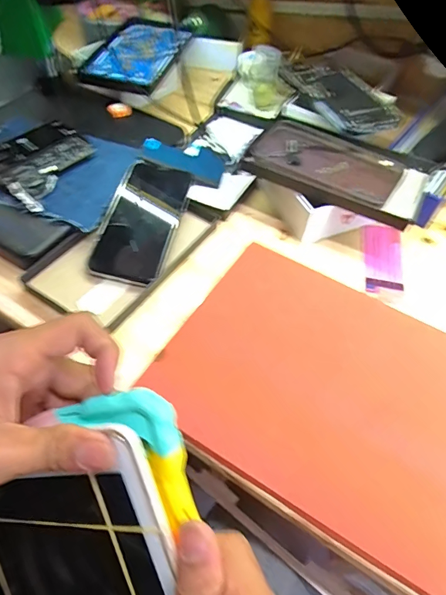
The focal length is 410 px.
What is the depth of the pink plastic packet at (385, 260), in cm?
41.2
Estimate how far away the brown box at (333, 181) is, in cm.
40.9
